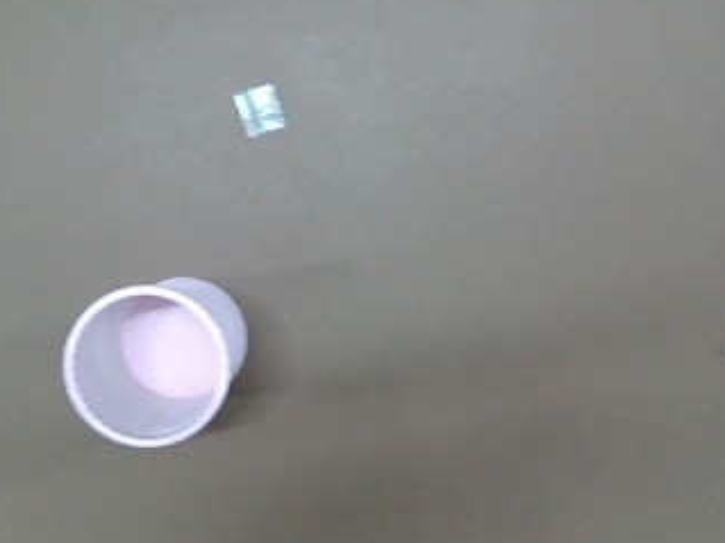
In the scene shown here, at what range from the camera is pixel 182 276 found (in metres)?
0.576

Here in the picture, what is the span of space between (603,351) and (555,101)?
0.168 meters

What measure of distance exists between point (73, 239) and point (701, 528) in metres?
0.461

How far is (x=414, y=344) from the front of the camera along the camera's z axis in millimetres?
581

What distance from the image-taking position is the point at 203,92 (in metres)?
0.562

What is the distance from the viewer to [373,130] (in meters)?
0.565

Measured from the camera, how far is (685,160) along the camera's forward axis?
0.566 metres

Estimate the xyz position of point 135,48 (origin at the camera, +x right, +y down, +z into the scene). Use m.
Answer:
(-0.143, -0.141, 0.559)

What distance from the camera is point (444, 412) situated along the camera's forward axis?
23.08 inches

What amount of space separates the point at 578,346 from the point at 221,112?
0.913ft

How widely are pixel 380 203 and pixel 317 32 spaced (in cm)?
11.6

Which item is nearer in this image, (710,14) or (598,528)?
(710,14)

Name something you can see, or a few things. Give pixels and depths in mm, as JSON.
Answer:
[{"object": "small pale scrap", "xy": [260, 110], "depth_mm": 564}, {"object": "pale pink cup", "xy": [148, 362], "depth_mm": 573}]

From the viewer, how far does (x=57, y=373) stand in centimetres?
58.4

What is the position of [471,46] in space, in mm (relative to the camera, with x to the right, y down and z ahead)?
(70, -144, 558)

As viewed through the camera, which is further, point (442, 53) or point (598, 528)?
point (598, 528)

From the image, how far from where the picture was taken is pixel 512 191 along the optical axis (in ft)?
1.867
